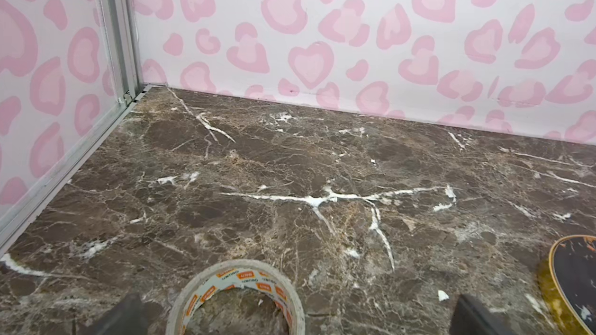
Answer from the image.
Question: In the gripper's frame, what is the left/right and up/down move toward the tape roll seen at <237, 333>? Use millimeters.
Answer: Left by 40 millimeters, down by 141 millimeters.

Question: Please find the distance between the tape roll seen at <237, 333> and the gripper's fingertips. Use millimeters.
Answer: 169 millimeters.

